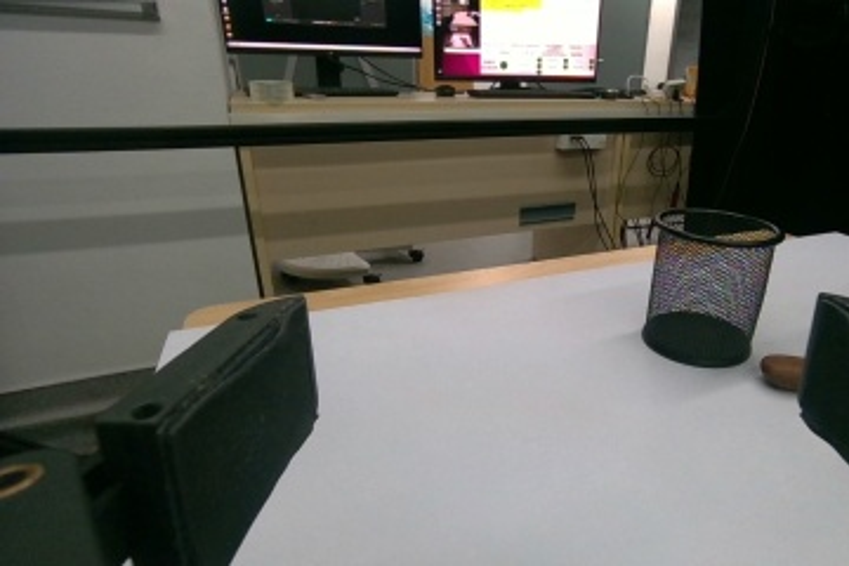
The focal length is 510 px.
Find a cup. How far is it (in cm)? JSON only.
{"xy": [718, 244], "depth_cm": 33.6}
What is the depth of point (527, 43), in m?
1.79
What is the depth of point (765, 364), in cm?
34.7
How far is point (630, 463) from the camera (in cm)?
27.6
